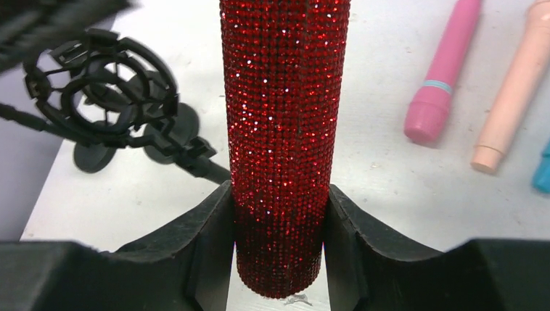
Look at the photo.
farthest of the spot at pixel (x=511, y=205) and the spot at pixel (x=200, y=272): the spot at pixel (x=511, y=205)
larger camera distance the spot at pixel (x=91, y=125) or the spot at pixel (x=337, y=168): the spot at pixel (x=337, y=168)
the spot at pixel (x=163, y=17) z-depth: 699 millimetres
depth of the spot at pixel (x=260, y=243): 117 millimetres
